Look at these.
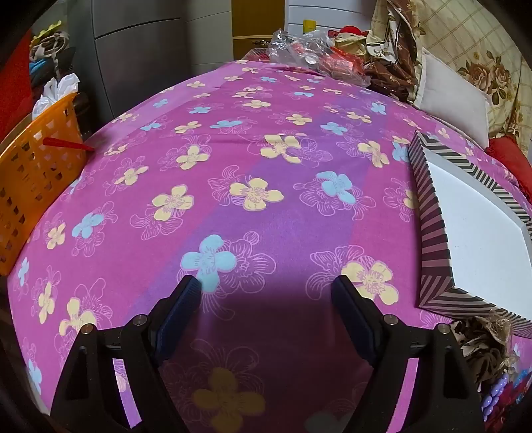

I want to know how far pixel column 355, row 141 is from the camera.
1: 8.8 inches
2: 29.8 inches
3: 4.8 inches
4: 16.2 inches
1: 8.8 inches
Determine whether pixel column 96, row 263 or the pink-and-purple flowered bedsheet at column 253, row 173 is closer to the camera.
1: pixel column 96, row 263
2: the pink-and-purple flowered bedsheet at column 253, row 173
1: pixel column 96, row 263
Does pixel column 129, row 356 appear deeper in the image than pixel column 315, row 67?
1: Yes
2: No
2: No
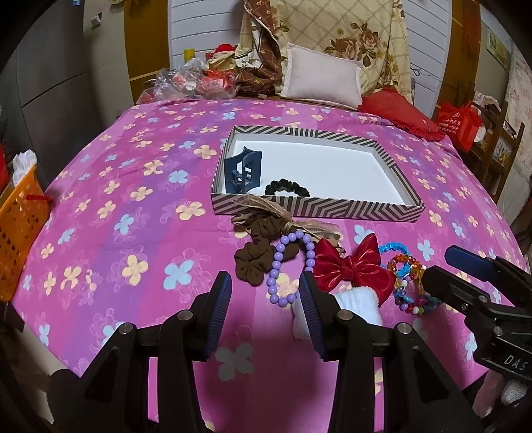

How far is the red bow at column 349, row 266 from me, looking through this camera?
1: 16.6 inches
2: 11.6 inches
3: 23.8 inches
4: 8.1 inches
4: 8.1 inches
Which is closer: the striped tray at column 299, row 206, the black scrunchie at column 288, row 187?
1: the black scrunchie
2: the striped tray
2: the striped tray
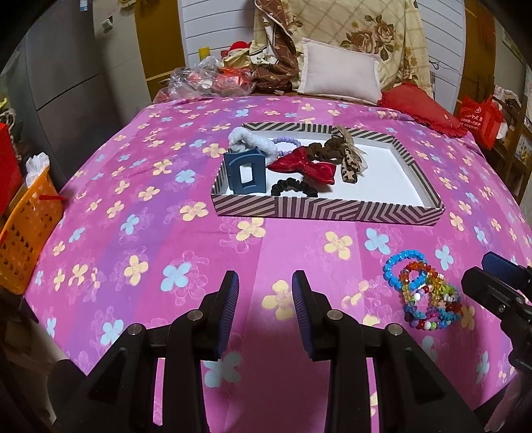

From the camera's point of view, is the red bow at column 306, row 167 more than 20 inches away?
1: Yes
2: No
2: No
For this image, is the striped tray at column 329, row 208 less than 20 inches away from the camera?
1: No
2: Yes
2: Yes
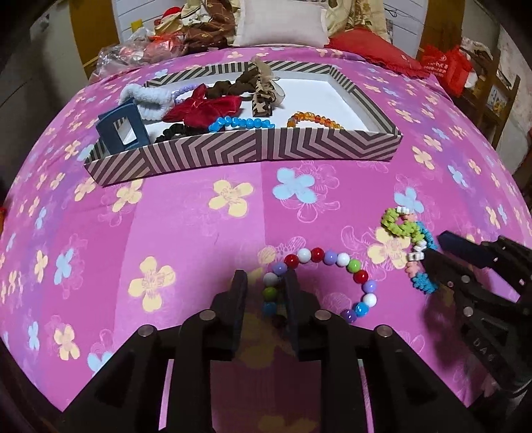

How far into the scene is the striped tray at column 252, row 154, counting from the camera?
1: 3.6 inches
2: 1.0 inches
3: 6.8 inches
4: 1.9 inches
3: 6.8 inches
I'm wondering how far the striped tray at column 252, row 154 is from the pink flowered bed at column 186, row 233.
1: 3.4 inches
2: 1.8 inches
1: 3.4 inches
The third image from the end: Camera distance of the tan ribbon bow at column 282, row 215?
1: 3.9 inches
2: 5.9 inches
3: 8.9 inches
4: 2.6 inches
3: 8.9 inches
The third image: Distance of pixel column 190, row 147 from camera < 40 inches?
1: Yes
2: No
1: Yes
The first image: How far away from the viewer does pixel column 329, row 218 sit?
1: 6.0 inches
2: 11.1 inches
1: 6.0 inches
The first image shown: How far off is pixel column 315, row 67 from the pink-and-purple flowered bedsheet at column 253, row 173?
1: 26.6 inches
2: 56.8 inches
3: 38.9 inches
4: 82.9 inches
1: 26.6 inches
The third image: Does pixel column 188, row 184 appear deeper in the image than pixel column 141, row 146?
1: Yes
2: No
2: No
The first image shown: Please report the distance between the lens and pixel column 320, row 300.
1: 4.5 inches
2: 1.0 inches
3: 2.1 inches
1: 4.5 inches
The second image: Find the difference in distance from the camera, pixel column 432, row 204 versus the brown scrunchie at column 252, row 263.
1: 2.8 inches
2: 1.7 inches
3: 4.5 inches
3: 4.5 inches
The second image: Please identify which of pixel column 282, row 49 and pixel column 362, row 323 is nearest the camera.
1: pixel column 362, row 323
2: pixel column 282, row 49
1: pixel column 362, row 323
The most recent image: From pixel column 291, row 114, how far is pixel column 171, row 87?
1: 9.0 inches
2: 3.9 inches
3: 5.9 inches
1: 9.0 inches
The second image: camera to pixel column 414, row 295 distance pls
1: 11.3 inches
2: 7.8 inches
2: 7.8 inches
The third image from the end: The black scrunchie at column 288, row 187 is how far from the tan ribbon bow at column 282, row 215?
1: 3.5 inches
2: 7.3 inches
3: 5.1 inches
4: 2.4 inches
1: 3.5 inches
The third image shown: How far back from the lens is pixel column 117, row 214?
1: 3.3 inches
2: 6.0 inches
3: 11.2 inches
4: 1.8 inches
3: 11.2 inches
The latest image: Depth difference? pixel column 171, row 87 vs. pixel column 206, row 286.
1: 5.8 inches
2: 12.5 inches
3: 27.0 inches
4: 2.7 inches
1: 5.8 inches
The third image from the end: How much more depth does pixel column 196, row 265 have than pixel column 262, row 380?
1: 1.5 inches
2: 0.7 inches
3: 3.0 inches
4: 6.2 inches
3: 3.0 inches
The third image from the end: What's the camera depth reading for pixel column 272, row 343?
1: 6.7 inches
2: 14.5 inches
1: 6.7 inches
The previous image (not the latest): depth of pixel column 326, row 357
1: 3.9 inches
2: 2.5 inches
2: 2.5 inches
